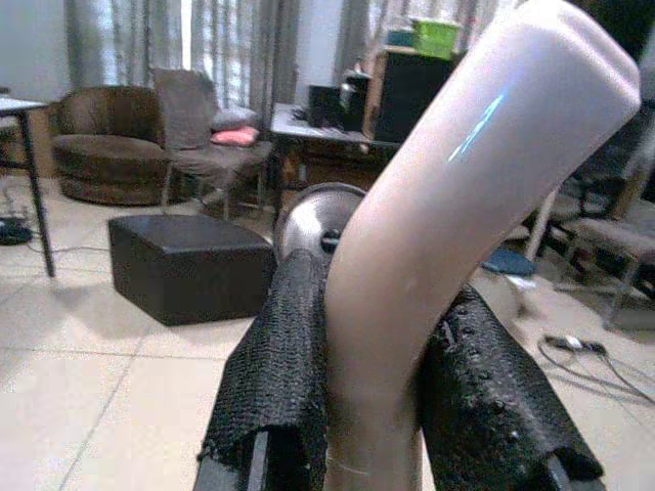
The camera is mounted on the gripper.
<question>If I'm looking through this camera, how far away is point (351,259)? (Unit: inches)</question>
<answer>2.8 in.</answer>
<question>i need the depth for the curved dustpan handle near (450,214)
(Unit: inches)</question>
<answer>2.5 in.</answer>
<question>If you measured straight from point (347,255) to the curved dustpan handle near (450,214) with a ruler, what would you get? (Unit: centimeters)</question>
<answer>1.9 cm.</answer>
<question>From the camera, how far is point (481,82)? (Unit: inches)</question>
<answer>2.4 in.</answer>
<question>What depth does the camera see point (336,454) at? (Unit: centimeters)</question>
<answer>7.7 cm.</answer>
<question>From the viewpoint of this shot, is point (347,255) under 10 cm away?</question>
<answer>Yes.</answer>
